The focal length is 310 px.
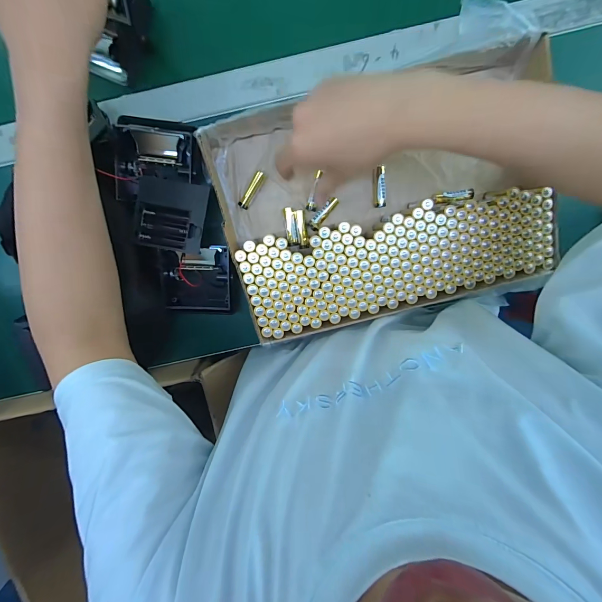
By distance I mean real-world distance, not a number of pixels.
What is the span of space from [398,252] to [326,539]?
0.293 m

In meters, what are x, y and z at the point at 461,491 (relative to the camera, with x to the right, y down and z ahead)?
(0.092, 0.109, 0.177)

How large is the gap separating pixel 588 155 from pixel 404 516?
13.19 inches

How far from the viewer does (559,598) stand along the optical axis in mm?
147

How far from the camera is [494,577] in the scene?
0.494ft

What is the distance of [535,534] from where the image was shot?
161mm

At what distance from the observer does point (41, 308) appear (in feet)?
0.916

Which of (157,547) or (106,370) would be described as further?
(106,370)

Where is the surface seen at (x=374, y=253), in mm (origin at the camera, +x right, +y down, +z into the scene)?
(87, -56, 370)

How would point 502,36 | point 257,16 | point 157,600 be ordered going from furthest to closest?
point 257,16 > point 502,36 > point 157,600

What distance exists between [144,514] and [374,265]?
12.47 inches

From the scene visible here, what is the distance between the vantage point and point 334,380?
298mm

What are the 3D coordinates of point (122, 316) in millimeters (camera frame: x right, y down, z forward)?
(-192, 17, 335)

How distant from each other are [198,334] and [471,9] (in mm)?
496

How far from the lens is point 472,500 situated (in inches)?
6.83

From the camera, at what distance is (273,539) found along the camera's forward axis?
0.194 meters

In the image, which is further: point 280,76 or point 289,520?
point 280,76

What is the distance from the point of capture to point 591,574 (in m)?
0.150

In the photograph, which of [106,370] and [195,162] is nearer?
[106,370]

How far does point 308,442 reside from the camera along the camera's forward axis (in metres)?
0.239

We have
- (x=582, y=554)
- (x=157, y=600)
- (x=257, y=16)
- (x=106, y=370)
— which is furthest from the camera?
(x=257, y=16)

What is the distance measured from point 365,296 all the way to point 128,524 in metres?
0.307

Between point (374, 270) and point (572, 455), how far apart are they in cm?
24.3
